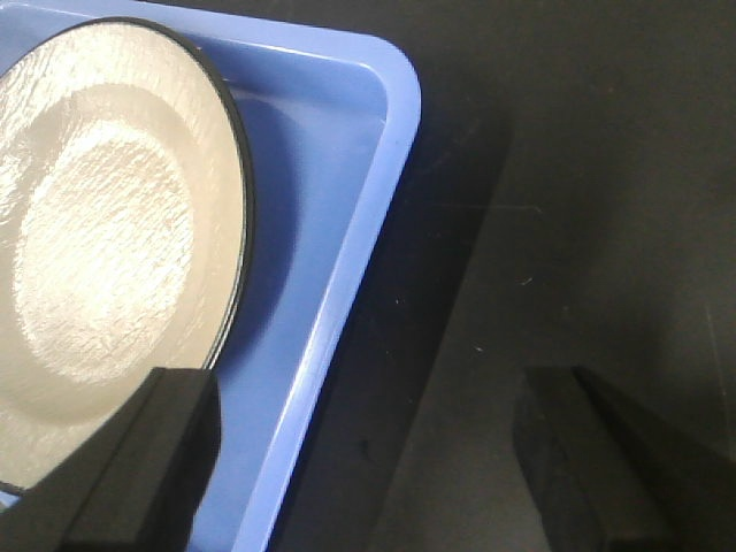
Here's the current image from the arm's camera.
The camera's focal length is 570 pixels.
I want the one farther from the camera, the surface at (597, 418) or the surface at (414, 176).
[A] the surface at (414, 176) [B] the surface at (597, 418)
[A]
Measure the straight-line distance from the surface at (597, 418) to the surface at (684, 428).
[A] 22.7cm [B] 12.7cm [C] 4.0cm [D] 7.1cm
[B]
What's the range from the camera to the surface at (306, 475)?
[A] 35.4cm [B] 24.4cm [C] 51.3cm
[B]
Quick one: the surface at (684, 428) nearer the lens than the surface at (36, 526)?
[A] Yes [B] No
[B]
